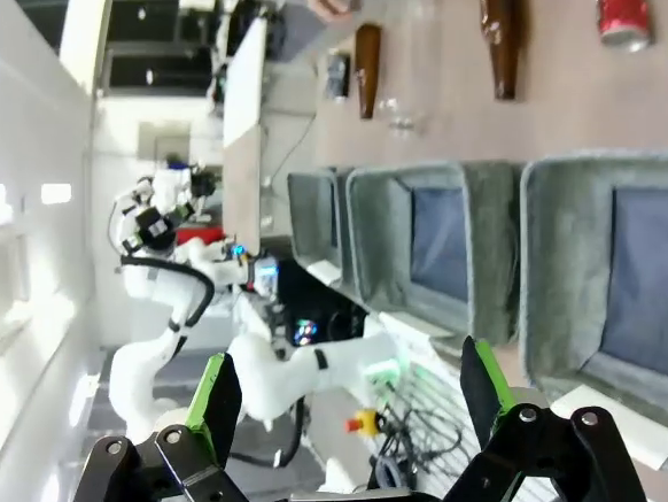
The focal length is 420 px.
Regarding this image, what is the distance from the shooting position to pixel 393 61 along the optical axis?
72.2 centimetres

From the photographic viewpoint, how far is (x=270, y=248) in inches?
87.83

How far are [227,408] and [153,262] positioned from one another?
2.460 feet

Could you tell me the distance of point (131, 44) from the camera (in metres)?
4.492

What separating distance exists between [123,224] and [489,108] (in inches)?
27.90

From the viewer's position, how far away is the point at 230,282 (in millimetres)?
2141

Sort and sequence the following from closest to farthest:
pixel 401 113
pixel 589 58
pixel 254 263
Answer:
pixel 589 58, pixel 401 113, pixel 254 263

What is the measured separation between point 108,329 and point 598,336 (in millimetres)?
6403

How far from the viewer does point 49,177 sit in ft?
11.936

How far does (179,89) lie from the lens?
4.983 metres

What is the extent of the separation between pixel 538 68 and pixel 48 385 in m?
4.279

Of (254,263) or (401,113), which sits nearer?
(401,113)

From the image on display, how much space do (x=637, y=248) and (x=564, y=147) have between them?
0.466 ft

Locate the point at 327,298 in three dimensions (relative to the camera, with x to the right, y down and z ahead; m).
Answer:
(-0.037, 0.276, 2.464)

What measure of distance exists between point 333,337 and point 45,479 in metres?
2.764

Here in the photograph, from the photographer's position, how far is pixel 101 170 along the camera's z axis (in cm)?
494.2

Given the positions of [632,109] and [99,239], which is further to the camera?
[99,239]

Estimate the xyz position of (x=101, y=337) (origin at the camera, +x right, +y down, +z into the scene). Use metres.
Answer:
(-3.471, 1.271, 5.530)

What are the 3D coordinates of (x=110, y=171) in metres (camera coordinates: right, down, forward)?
(-2.978, -1.069, 5.012)

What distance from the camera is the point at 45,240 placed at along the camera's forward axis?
137.70 inches

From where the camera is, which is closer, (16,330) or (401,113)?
(401,113)

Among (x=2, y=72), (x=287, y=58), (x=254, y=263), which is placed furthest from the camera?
(x=287, y=58)

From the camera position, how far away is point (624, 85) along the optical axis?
0.317m
